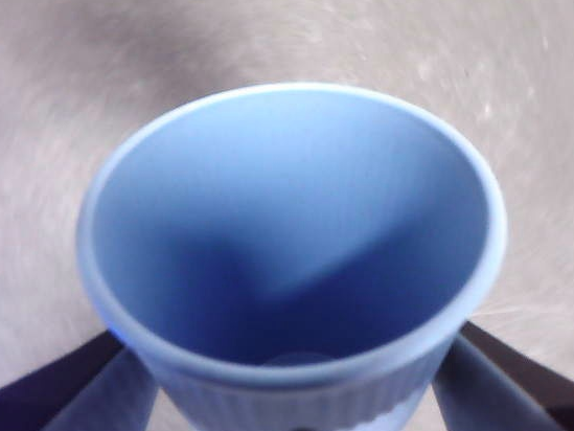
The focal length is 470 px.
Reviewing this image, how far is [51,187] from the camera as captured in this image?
200 mm

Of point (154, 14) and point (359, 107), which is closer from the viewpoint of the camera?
point (359, 107)

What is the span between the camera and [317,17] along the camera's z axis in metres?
0.298

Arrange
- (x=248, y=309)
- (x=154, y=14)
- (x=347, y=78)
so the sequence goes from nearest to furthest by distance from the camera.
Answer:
(x=248, y=309), (x=154, y=14), (x=347, y=78)

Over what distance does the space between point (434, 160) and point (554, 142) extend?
45.4cm

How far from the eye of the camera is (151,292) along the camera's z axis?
103 millimetres

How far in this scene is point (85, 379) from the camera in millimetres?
86

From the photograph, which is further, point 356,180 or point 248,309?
point 248,309

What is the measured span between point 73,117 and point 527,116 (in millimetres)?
404

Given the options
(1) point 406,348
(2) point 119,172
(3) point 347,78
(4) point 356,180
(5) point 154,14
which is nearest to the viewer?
(1) point 406,348

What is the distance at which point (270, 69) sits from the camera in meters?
0.272

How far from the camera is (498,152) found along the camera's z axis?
0.413 metres

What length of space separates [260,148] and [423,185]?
0.132 ft

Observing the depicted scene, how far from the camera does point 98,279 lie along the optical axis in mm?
74

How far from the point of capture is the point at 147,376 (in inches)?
4.30

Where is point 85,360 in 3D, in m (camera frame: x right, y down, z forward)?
(-0.039, 0.028, 0.093)

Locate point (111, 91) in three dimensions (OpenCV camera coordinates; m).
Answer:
(-0.080, -0.056, 0.217)

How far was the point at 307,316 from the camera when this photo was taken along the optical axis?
151 mm

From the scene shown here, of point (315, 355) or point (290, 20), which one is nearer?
point (315, 355)

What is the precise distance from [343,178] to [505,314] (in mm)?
345

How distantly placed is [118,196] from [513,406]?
0.083 meters

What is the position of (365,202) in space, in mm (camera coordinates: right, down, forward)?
(20, -3, 119)

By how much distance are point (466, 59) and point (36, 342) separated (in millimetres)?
370
